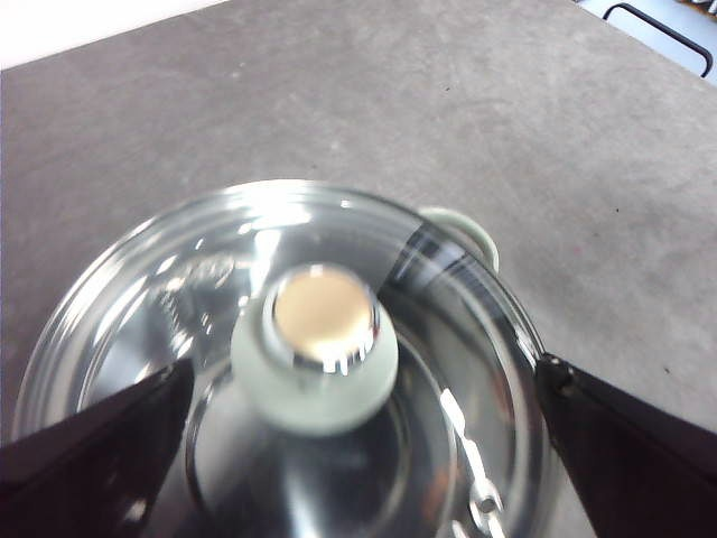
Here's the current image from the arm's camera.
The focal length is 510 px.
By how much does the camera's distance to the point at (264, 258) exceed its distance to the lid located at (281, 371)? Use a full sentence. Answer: From the camera, the point at (264, 258) is more distant than the lid located at (281, 371) by 10.5 cm.
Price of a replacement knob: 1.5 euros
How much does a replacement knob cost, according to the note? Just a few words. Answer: 1.5 euros
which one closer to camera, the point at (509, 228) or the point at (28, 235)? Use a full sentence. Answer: Of the point at (509, 228) and the point at (28, 235), the shallower in depth is the point at (28, 235).
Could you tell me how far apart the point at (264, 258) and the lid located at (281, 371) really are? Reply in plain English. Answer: Straight-line distance, the point at (264, 258) to the lid located at (281, 371): 11.8 cm.
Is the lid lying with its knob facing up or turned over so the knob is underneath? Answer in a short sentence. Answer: The lid has its knob facing up.
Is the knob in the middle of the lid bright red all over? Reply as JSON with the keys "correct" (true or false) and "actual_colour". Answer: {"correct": false, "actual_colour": "pale grey-green with a tan top"}
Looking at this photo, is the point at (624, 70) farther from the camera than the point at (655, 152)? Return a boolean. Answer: True
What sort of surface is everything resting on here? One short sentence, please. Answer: It is a plain, flat grey surface.
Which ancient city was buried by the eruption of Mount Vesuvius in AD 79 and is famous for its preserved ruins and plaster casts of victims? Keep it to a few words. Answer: Pompeii
